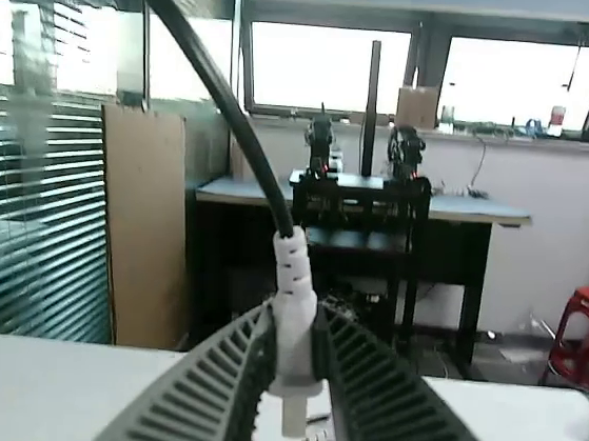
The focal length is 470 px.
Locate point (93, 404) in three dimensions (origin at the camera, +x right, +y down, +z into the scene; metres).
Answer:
(-0.165, 0.151, 0.395)

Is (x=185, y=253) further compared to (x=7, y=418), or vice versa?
(x=185, y=253)

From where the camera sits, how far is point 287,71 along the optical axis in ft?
6.93

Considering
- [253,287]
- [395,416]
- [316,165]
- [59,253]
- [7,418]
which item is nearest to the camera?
[395,416]

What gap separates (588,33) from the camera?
1.89m

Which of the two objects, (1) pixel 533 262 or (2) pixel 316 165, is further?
(1) pixel 533 262

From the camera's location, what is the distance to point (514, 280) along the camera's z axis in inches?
80.04

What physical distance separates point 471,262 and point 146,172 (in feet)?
4.00

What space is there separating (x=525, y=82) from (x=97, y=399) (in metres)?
2.08

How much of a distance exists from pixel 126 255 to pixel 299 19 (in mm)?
1395

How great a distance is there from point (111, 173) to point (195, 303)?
0.66m

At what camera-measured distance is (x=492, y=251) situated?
202.1 cm

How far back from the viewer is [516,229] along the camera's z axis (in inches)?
78.12

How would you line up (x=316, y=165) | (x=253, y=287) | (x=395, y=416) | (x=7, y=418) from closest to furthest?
(x=395, y=416) → (x=7, y=418) → (x=316, y=165) → (x=253, y=287)

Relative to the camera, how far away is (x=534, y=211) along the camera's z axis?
195.7 centimetres

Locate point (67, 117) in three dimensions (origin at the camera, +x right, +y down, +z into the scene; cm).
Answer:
(-45.1, -20.6, 97.0)

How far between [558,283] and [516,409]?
1.85 metres

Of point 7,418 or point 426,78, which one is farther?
point 426,78

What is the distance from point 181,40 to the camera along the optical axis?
0.324ft

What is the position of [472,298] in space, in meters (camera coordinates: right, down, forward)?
(0.706, 0.309, 1.858)

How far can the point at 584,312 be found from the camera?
1712 mm

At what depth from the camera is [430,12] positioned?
195.1 cm

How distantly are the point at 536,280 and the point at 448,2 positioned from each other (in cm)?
120.5
